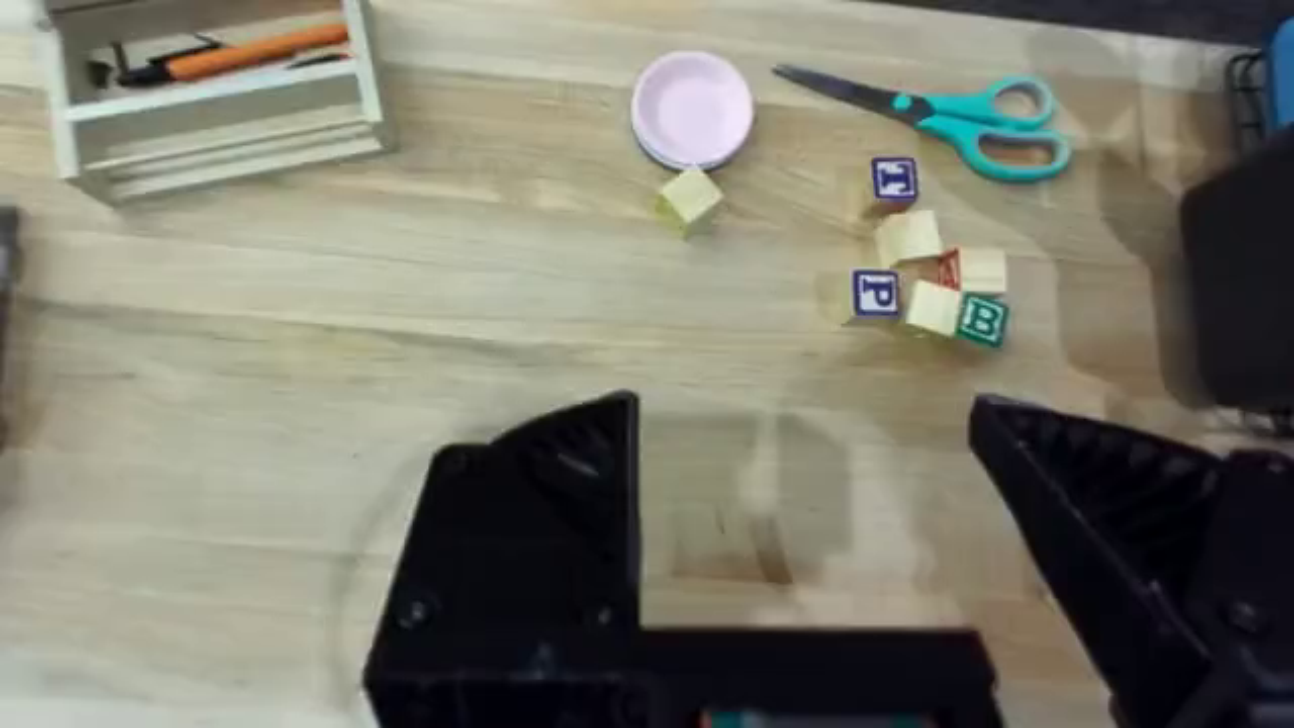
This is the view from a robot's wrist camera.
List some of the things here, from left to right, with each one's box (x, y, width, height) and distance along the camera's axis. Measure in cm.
1. wooden box: [34, 0, 360, 204], 46.9 cm
2. orange pen: [119, 22, 229, 65], 47.7 cm
3. pink bowl: [631, 51, 123, 119], 50.5 cm
4. wooden letter block: [655, 168, 69, 69], 46.6 cm
5. teal-handled scissors: [774, 65, 298, 117], 51.4 cm
6. wooden letter block: [819, 269, 81, 55], 46.1 cm
7. wooden letter block: [871, 158, 49, 44], 47.8 cm
8. wooden letter block: [875, 210, 69, 57], 47.1 cm
9. wooden letter block: [904, 281, 58, 57], 46.3 cm
10. wooden letter block: [938, 249, 69, 46], 47.0 cm
11. wooden letter block: [956, 295, 53, 53], 46.3 cm
12. black container: [1181, 129, 113, 282], 43.4 cm

